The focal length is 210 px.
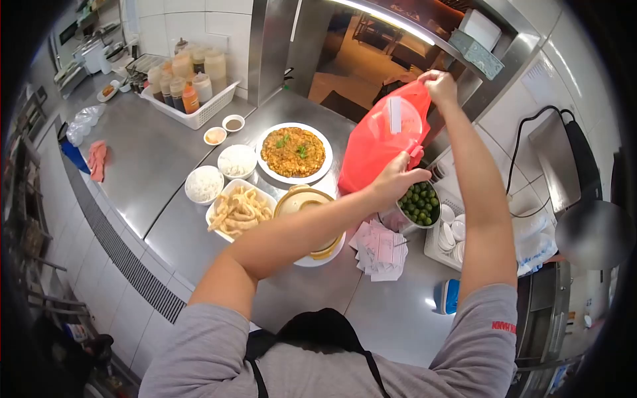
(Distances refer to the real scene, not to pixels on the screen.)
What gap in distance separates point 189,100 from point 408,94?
610 millimetres

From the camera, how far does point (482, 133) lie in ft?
1.214

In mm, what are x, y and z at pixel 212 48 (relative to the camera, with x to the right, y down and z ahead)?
(-315, -464, 449)

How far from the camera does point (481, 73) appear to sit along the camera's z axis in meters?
0.244

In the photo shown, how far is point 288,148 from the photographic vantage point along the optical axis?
58.8cm

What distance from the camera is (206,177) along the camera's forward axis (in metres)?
0.444

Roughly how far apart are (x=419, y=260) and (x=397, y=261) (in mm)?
175

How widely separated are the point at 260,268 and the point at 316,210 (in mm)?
105

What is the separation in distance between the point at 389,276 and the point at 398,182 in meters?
0.322

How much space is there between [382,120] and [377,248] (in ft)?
0.979

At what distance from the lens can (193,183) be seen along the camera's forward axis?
42.9 cm

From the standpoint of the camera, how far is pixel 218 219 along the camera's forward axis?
16.92 inches

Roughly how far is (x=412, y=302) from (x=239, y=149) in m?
0.804

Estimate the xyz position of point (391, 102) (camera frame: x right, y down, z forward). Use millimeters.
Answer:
(156, -193, 361)

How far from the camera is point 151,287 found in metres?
0.966

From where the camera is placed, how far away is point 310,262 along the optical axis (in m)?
0.434

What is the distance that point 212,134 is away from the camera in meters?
0.546

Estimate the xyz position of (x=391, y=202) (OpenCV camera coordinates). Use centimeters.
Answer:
(10.7, 0.6, 26.7)
